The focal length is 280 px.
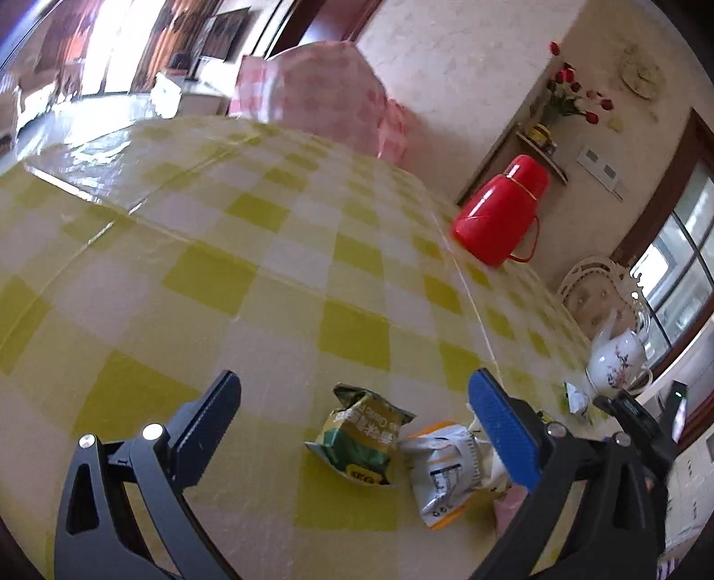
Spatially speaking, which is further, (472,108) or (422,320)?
(472,108)

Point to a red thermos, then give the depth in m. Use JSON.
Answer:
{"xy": [501, 210], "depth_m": 0.476}

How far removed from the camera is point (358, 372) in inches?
7.21

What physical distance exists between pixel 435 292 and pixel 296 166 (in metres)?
0.292

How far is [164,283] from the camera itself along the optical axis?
152mm

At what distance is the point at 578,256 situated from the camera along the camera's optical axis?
41.52 inches

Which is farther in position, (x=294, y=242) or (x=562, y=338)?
(x=562, y=338)

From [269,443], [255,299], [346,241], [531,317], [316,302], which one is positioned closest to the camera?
[269,443]

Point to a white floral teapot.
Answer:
[616,363]

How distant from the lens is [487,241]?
0.505 metres

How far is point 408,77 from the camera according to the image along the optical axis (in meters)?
1.045

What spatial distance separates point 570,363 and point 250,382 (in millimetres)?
559

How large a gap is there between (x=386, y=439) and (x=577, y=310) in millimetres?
1363

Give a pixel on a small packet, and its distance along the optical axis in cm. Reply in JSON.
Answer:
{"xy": [575, 398], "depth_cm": 29.4}

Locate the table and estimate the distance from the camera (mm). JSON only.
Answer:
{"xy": [221, 269], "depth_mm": 187}

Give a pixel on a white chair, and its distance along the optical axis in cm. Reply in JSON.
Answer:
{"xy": [591, 291], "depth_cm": 97.4}

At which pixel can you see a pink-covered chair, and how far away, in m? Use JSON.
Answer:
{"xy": [321, 89], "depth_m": 0.837}

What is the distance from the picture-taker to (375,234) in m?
0.357

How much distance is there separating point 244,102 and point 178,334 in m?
1.015

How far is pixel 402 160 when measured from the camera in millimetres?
1207

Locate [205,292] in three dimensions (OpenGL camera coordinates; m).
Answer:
(-0.101, -0.001, -0.166)

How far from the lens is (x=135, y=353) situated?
0.111 m

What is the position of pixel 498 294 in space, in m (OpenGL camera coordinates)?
(0.246, -0.006, -0.439)
